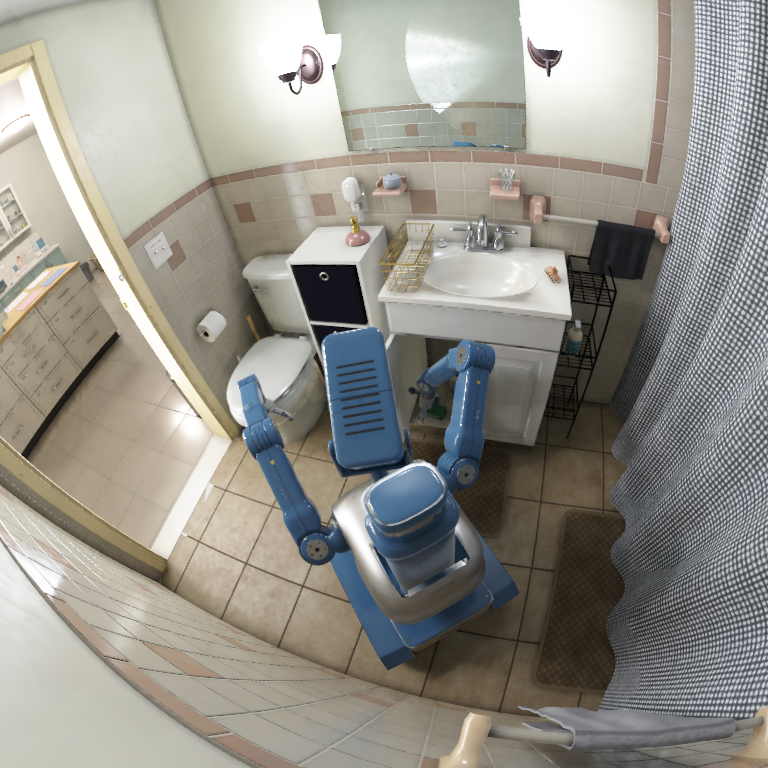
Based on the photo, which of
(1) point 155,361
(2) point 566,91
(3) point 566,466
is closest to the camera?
(2) point 566,91

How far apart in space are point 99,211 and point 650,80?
6.192ft

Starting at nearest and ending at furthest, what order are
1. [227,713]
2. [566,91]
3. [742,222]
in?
1. [227,713]
2. [742,222]
3. [566,91]

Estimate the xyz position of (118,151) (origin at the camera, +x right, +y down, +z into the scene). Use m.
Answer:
(-0.990, -0.867, 1.008)

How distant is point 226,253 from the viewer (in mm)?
1725

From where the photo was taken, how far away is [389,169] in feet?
4.174

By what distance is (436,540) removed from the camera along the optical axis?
656mm

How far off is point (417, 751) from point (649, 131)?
1.633 metres

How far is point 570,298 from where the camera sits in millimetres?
1164

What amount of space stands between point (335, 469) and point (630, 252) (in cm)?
156.6

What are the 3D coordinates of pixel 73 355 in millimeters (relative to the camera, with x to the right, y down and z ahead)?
(-2605, -239, 2488)

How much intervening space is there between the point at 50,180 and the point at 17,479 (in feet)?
17.463

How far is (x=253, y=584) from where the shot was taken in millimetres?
1445

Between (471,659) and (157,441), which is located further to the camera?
(157,441)

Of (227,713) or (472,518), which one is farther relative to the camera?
(472,518)

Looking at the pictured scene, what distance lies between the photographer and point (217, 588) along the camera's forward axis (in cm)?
144.0

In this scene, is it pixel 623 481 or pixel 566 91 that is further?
pixel 623 481

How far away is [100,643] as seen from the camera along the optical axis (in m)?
0.286

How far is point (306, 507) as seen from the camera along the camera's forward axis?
37.28 inches

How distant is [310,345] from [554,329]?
1103 millimetres

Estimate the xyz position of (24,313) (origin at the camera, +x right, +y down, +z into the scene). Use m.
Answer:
(-2.715, -0.532, 1.969)

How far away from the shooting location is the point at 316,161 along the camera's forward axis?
1319 millimetres

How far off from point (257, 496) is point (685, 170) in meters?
2.196
